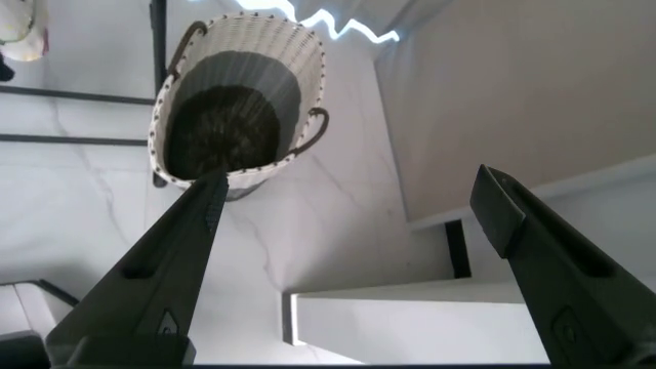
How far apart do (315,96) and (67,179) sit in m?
0.738

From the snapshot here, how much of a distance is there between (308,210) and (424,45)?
32.87 inches

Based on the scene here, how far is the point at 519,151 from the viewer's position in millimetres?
1020

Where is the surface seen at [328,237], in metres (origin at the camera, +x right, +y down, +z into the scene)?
(0.008, 0.192, 1.212)

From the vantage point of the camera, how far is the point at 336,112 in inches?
53.91

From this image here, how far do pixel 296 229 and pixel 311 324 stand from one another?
354mm

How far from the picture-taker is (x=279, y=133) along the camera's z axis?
1.071 metres

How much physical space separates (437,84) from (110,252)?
125.3 cm

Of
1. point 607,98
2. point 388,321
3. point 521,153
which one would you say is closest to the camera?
point 388,321

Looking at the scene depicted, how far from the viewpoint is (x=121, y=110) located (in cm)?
102.6

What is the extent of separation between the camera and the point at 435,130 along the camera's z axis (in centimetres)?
129.3

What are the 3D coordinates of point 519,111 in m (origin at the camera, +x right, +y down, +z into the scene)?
(0.600, -0.229, 1.022)

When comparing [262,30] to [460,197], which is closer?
[262,30]

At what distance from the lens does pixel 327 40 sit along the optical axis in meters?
1.436

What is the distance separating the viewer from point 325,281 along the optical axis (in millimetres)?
1167

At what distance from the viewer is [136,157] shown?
39.82 inches

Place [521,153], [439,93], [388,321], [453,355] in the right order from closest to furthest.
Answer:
[453,355], [388,321], [521,153], [439,93]

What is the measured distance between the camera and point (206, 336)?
37.65 inches

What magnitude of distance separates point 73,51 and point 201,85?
44.7cm

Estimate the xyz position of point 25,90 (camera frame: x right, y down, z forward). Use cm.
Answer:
(-85.5, -26.6, 92.3)

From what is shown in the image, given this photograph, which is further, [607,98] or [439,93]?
[439,93]

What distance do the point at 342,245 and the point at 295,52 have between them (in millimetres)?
685

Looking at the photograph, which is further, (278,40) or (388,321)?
(278,40)
